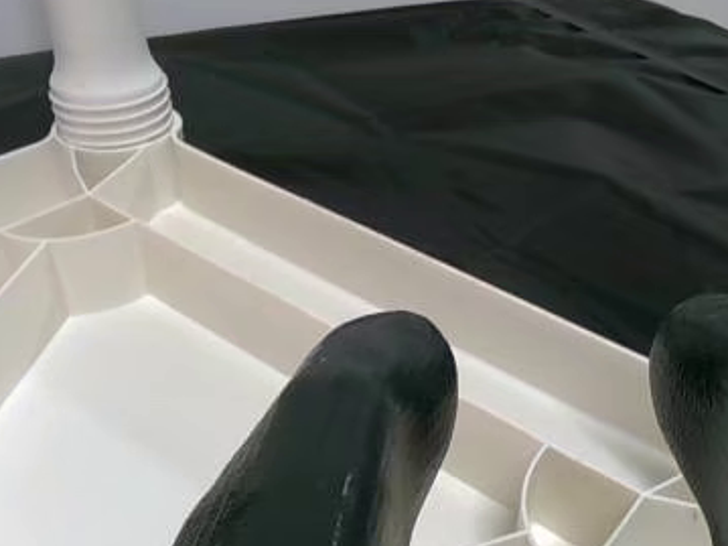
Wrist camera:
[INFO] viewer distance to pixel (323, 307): 31.1 cm
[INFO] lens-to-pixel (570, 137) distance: 50.7 cm
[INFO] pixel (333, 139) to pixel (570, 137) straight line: 14.6 cm
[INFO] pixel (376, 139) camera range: 49.5 cm
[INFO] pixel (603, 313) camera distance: 33.6 cm
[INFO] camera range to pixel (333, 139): 49.2 cm
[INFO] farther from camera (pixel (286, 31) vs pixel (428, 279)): pixel (286, 31)
